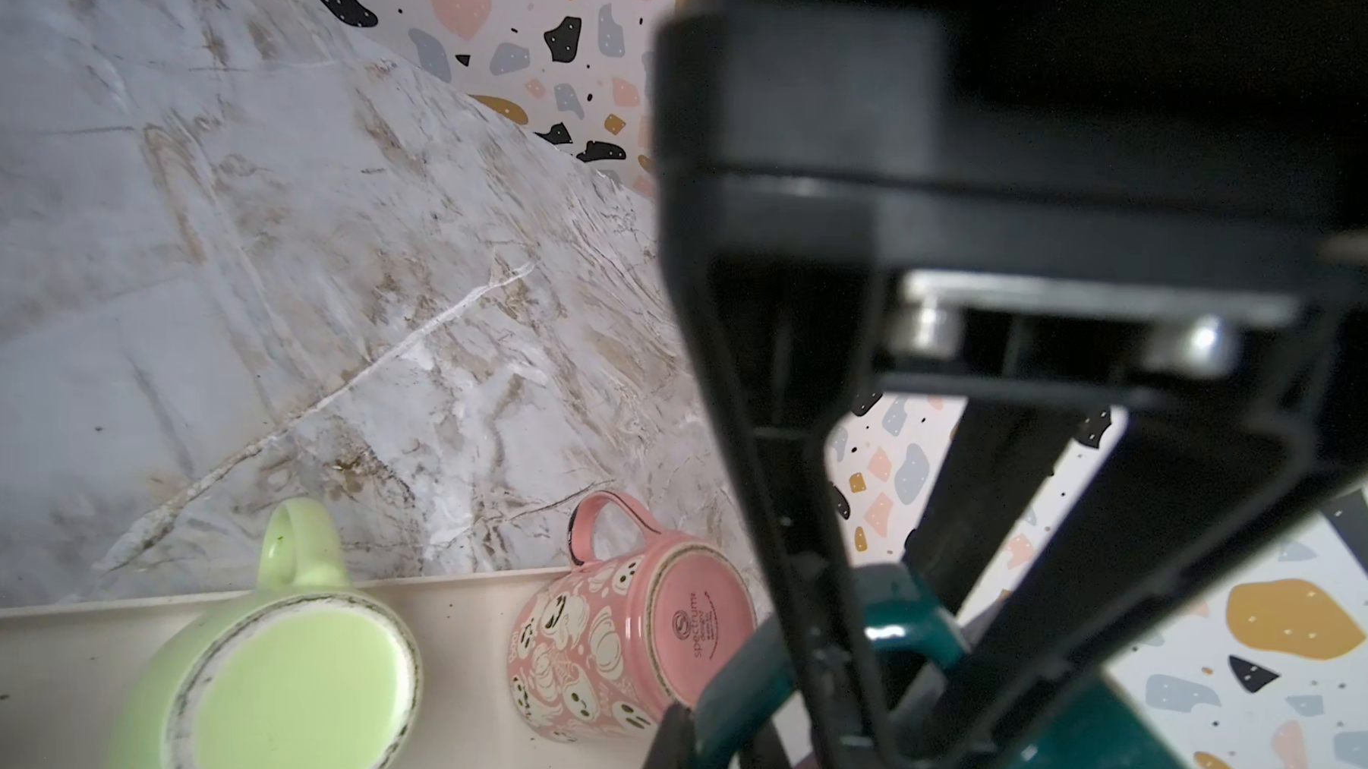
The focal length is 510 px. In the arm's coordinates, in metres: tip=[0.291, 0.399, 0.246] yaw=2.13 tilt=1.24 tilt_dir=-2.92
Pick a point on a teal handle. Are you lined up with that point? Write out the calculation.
Teal handle: pixel (731, 692)
Going straight down, the gripper lands at: (711, 728)
Offset right in the picture: about -0.011 m (as if seen from straight overhead; perspective puts the point's pixel right of the landing spot)
Offset up in the picture: about 0.002 m
Picture right, in the arm's axes = (cos(yaw), sin(yaw)) = (cos(2.13), sin(2.13)) = (-0.531, 0.848)
Picture up, in the arm's axes = (-sin(yaw), cos(yaw)) = (-0.848, -0.531)
Move = offset right * picture right + offset up * picture up = -0.011 * (-0.531, 0.848) + 0.002 * (-0.848, -0.531) = (0.004, -0.010) m
Target = tip + move = (0.291, 0.399) + (0.004, -0.010) = (0.295, 0.389) m
Length of the move = sqrt(0.004^2 + (-0.010)^2) = 0.011 m
Lined up (within 0.02 m)? 0.011 < 0.02, so yes
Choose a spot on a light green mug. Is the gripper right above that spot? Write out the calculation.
Light green mug: pixel (270, 708)
Going straight down, the gripper lands at: (711, 728)
Offset right in the picture: about -0.053 m
Offset up in the picture: about 0.012 m
Picture right, in the arm's axes = (cos(yaw), sin(yaw)) = (cos(2.13), sin(2.13)) = (-0.531, 0.848)
Picture up, in the arm's axes = (-sin(yaw), cos(yaw)) = (-0.848, -0.531)
Move = offset right * picture right + offset up * picture up = -0.053 * (-0.531, 0.848) + 0.012 * (-0.848, -0.531) = (0.018, -0.051) m
Target = tip + move = (0.291, 0.399) + (0.018, -0.051) = (0.309, 0.348) m
Length of the move = sqrt(0.018^2 + (-0.051)^2) = 0.054 m
Lined up (within 0.02 m)? 0.054 >= 0.02, so no
